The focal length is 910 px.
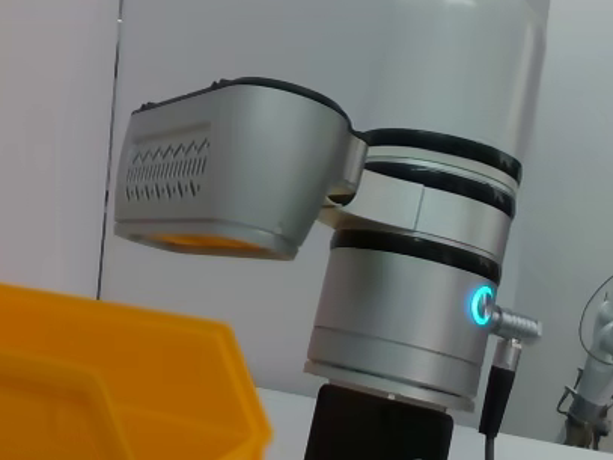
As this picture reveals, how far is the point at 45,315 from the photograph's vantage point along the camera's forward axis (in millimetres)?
575

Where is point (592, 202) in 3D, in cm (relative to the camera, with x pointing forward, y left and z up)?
(228.6, -69.9, 6.7)

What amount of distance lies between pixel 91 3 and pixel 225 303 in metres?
0.311

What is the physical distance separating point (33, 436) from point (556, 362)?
6.695 feet

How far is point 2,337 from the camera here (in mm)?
586

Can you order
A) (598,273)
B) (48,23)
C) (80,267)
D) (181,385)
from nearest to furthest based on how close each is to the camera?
1. (181,385)
2. (48,23)
3. (80,267)
4. (598,273)

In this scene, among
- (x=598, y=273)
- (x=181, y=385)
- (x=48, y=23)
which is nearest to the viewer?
(x=181, y=385)

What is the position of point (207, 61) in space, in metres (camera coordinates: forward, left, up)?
(0.887, 0.097, 0.164)

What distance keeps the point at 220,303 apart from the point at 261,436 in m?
0.381

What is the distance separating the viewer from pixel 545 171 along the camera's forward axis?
2.319 m

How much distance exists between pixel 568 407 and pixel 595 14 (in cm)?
94.1

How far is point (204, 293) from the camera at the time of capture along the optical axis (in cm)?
90.2

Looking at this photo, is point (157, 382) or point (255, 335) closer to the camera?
point (157, 382)

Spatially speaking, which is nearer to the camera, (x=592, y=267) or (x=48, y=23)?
(x=48, y=23)

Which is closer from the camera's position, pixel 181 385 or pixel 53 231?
pixel 181 385

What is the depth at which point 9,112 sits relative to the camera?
28.89 inches

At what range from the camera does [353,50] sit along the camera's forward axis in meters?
0.854

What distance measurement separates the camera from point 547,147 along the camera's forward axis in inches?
91.13

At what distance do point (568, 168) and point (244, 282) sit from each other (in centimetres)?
158.9

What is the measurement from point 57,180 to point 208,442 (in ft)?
1.226

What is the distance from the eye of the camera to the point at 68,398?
0.425 meters

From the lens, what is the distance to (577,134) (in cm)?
228.9

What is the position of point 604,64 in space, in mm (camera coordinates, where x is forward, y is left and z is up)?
(2257, -719, 401)
